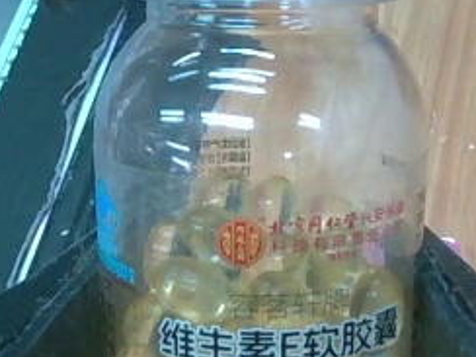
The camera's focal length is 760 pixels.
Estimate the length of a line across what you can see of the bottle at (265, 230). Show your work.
Actual span ≈ 4.6 cm
Edges: (98, 230), (422, 230)
Span in the image = 422 − 98 = 324 px
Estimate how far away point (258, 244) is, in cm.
9.5
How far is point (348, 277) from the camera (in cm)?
9.9
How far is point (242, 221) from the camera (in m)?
0.095
